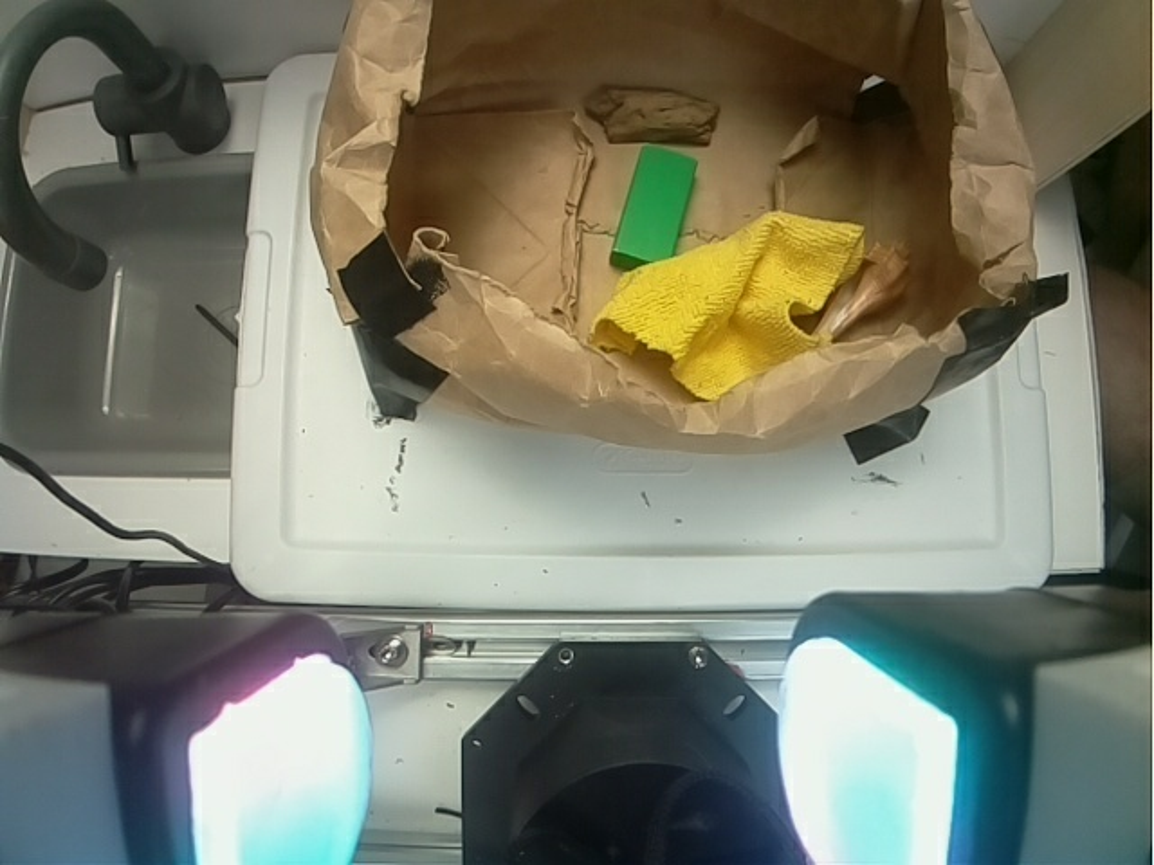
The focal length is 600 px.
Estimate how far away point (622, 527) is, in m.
0.287
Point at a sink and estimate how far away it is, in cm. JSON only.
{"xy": [109, 343], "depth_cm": 31.6}
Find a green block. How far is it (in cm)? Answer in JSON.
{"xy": [653, 204], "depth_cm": 29.0}
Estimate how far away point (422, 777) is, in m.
0.282
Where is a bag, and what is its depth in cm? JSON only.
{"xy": [540, 388], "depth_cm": 18.3}
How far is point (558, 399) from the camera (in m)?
0.184
